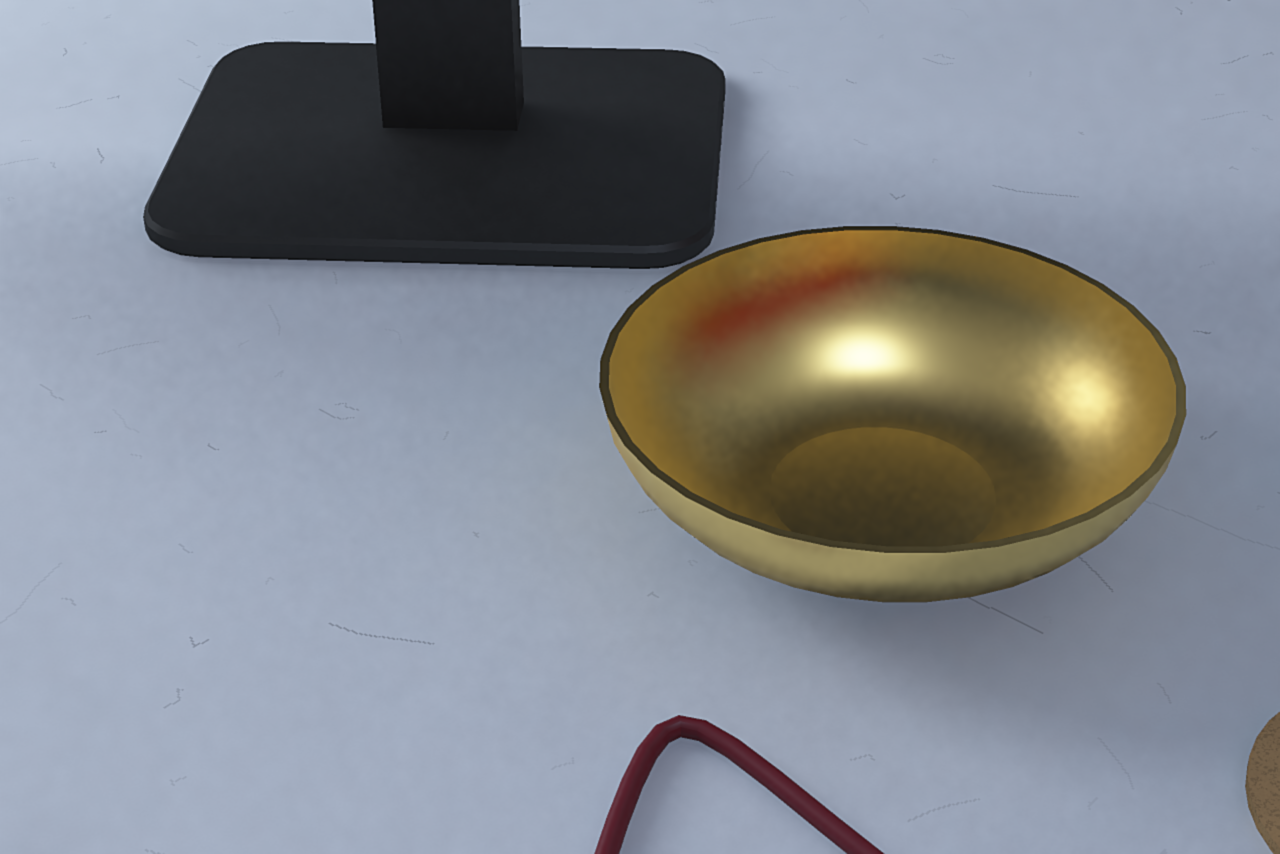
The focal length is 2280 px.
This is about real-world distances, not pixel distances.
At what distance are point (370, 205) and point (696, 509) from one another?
10.78 inches

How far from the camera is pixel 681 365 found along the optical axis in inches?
29.78

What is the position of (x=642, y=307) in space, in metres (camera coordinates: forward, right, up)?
(0.742, 0.001, 0.039)

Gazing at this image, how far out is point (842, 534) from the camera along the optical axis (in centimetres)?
71.6

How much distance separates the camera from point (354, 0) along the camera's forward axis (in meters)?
1.053

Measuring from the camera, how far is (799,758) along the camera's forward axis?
25.19 inches

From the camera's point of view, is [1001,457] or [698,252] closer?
[1001,457]

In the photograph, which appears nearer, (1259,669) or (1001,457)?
(1259,669)

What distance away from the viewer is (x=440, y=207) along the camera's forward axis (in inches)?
34.46

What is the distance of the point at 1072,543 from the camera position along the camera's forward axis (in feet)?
2.133

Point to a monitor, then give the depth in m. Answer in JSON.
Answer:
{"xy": [447, 149], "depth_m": 0.913}

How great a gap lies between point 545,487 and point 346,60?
12.17 inches

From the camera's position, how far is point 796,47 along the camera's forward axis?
3.308 ft

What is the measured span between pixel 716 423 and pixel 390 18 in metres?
0.250

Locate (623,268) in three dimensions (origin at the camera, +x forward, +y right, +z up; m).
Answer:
(0.856, -0.006, 0.059)

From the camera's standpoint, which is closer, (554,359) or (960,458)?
(960,458)

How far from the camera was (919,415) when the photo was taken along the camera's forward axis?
767mm

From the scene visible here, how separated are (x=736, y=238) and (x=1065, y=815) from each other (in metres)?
0.319
